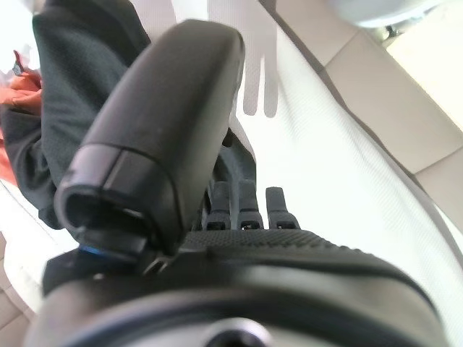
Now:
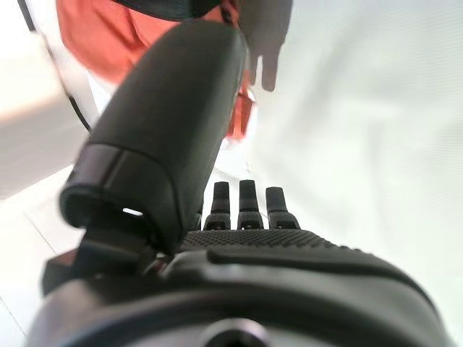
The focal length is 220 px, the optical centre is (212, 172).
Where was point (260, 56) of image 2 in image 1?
hidden
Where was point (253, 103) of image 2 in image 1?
hidden
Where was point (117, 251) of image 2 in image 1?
on the gripper
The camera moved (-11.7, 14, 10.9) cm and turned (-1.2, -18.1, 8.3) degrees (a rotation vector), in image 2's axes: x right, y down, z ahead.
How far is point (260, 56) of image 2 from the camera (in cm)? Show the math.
Same point in image 1: hidden, so can't triangulate
Depth ≈ 30.4 cm
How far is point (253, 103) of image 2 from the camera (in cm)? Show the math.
Same point in image 1: hidden, so can't triangulate
Depth ≈ 34.6 cm
